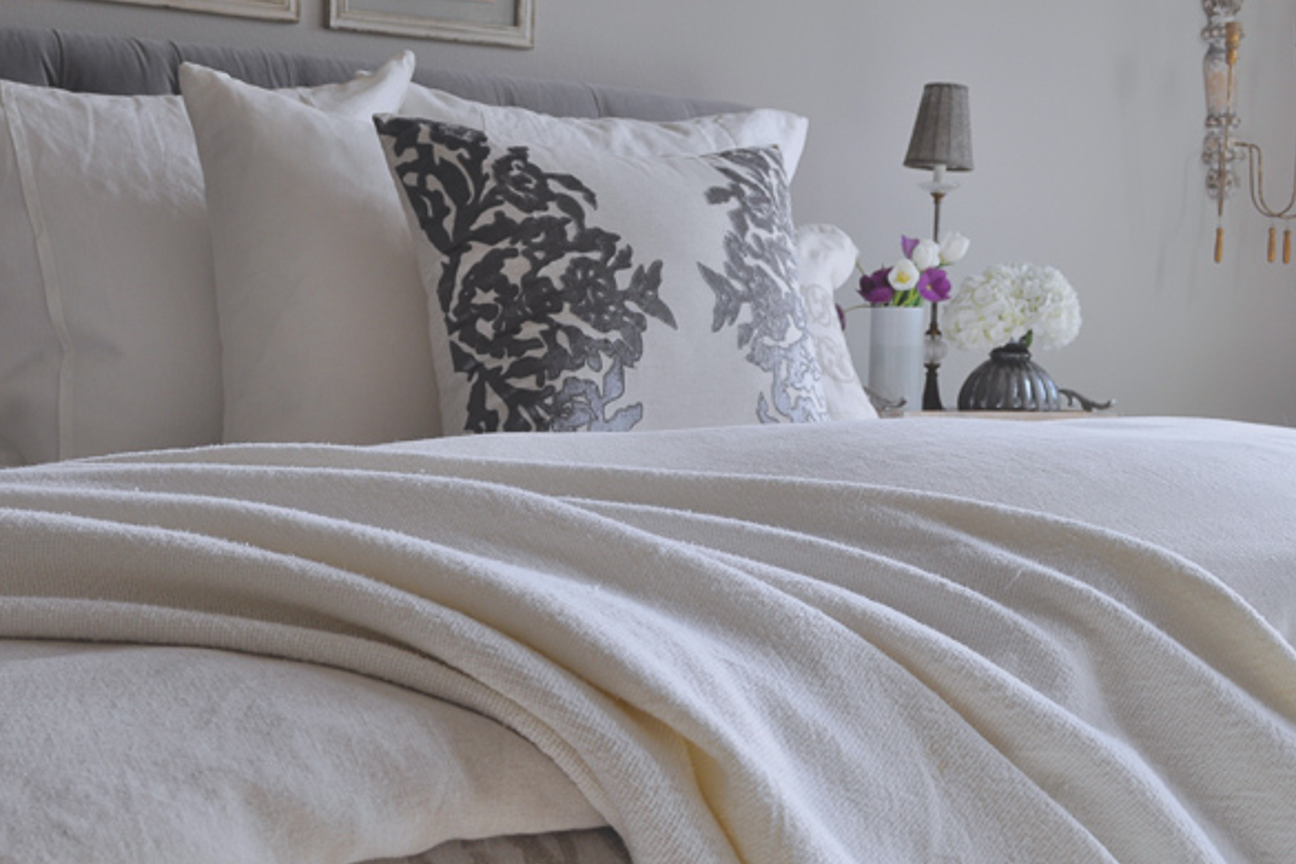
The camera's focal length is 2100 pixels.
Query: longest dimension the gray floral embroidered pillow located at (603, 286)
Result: ~0.54 m
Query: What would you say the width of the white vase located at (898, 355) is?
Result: ~0.09 m
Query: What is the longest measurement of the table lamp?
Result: ~0.60 m
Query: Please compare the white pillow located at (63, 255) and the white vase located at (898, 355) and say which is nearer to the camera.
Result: the white pillow
